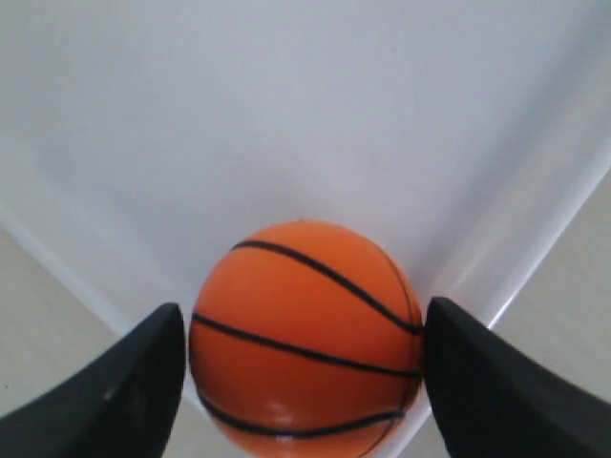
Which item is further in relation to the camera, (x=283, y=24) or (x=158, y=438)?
(x=283, y=24)

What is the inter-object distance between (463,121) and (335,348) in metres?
0.085

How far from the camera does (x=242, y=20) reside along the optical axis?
0.167 metres

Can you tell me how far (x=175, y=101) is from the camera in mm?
170

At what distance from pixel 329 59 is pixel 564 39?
71 millimetres

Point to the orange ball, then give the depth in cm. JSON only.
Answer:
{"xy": [303, 285], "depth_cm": 10.1}

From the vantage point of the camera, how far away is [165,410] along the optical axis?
7.2cm

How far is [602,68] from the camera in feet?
0.450

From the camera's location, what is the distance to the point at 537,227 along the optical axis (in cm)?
13.6

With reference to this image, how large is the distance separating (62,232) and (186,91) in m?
0.069

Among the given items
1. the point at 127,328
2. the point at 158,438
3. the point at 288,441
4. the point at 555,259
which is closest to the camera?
the point at 158,438

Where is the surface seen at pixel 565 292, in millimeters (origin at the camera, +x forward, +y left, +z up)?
(135, -74, -24)

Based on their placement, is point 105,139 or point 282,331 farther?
point 105,139

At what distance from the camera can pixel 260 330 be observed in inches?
3.92

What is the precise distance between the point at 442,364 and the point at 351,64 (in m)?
0.104

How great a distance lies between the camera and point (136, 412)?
0.235ft

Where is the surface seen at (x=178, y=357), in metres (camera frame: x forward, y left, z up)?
(0.089, 0.024, -0.028)

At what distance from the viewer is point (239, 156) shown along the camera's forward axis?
0.530 ft
